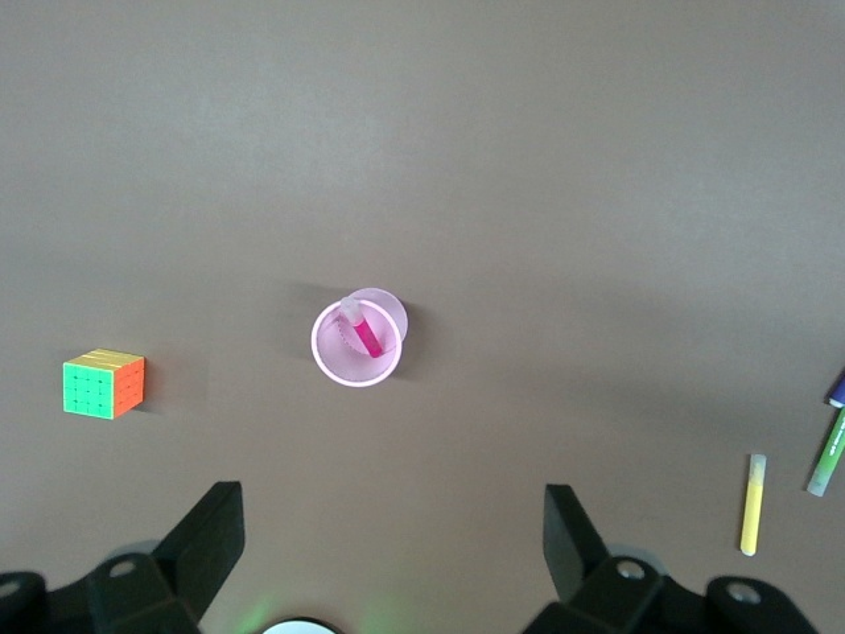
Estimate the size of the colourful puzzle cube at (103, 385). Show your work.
Real span ~ 8.4 cm
Edges: (103, 350), (103, 418)
Span in pixels = 418 - 350 = 68 px
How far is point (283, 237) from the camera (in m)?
0.582
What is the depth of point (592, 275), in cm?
57.1
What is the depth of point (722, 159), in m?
0.536
